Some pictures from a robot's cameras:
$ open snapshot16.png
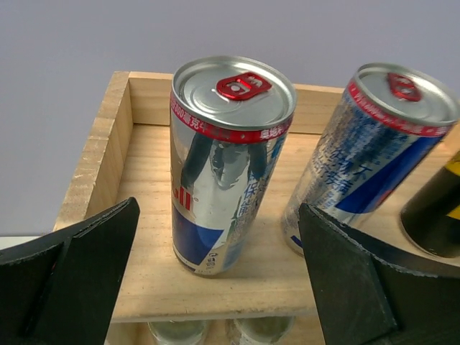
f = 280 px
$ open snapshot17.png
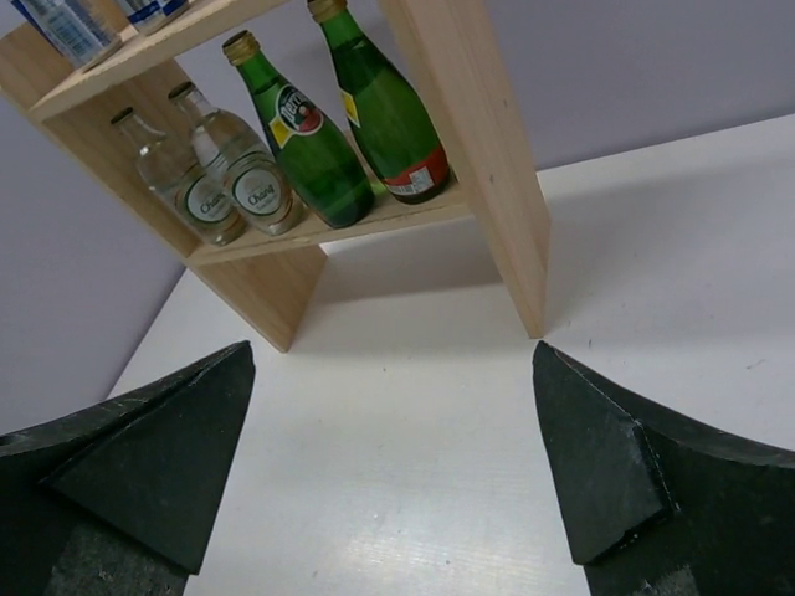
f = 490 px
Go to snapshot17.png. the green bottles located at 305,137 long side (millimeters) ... 186
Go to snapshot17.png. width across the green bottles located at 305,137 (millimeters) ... 54
